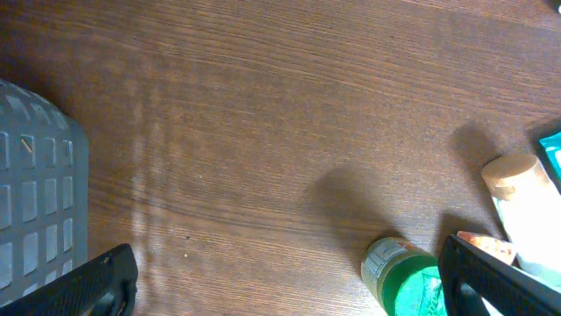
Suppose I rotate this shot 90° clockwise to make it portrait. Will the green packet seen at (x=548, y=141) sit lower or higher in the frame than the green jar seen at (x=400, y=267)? lower
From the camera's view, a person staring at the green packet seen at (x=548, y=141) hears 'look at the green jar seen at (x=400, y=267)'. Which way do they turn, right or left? left
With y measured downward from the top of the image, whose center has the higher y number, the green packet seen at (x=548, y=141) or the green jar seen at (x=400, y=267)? the green jar
